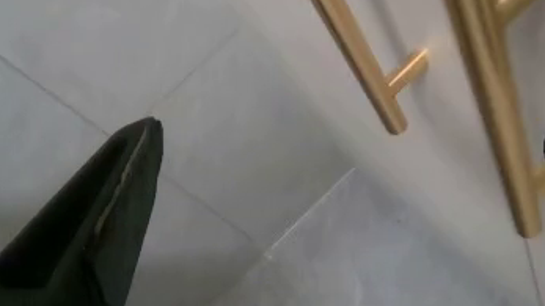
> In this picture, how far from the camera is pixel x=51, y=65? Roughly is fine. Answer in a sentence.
From the viewpoint of this photo, pixel x=51, y=65 is 56 cm away.
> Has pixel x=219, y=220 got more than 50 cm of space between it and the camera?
yes
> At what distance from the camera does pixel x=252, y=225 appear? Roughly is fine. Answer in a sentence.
The distance between the lens and pixel x=252, y=225 is 88 cm.
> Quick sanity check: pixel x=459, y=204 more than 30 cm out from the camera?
yes
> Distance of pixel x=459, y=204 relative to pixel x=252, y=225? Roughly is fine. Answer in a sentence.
The distance of pixel x=252, y=225 from pixel x=459, y=204 is about 49 cm.
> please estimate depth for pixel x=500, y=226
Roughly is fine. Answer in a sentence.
The distance from the camera to pixel x=500, y=226 comes out to 37 cm.
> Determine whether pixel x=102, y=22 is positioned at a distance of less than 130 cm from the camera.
yes
